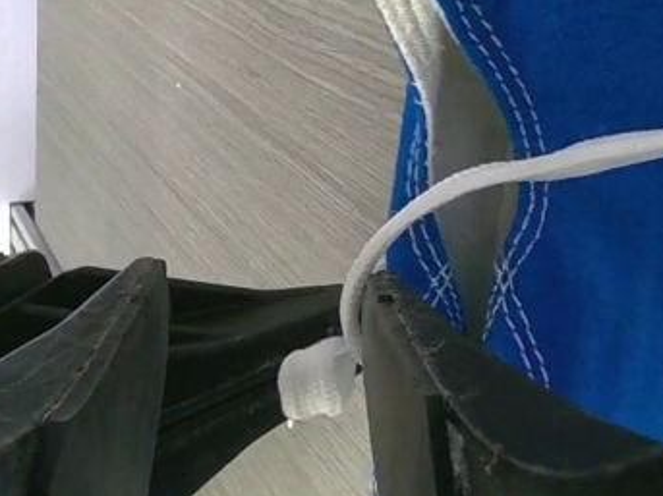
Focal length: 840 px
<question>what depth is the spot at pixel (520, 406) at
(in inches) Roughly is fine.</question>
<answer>around 3 in</answer>
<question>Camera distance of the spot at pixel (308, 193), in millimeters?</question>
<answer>around 316 mm</answer>
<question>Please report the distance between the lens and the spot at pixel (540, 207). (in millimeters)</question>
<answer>around 170 mm</answer>
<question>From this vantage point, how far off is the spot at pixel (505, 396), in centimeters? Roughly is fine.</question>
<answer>around 9 cm</answer>
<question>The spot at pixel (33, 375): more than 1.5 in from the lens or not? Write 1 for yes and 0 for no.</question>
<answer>1</answer>
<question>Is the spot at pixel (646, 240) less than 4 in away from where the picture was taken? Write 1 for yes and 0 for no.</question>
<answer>0</answer>
